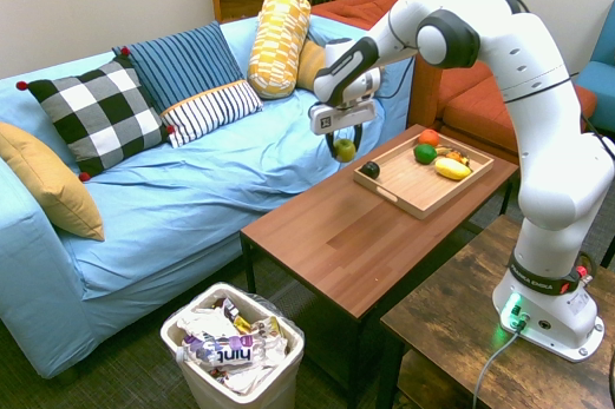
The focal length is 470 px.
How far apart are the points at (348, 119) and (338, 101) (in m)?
0.204
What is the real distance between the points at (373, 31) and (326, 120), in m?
0.361
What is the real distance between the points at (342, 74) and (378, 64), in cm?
9.6
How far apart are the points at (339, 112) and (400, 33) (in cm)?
39.6
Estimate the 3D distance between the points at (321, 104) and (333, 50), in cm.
15.7
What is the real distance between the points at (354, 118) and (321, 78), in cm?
24.1
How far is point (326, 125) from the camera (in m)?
1.318
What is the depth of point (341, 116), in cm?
132.6
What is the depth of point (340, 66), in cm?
107.8
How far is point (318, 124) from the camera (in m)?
1.304
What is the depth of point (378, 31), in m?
0.993
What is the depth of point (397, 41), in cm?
97.5
